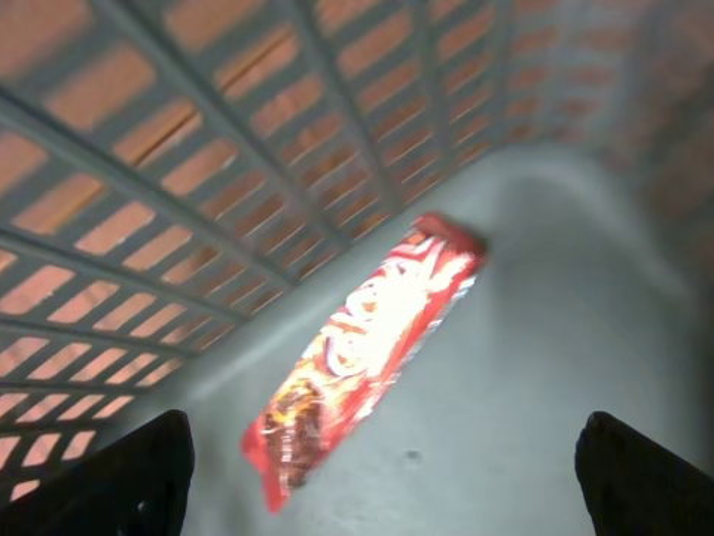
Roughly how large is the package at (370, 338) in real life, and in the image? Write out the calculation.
True size: about 17.3 cm
Edge pixels: (262, 475), (458, 228)
Size in the image = sqrt((458 - 262)^2 + (475 - 228)^2) = 315 px
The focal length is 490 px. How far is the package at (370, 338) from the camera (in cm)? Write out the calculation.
Distance = focal length * true size / size in the image = 490 * 17.3 / 315 = 26.9 cm
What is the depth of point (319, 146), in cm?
18.6
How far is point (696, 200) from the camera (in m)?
0.21
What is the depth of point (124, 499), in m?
0.08
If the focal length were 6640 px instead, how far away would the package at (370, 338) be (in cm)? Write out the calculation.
Distance = focal length * true size / size in the image = 6640 * 17.3 / 315 = 364.7 cm
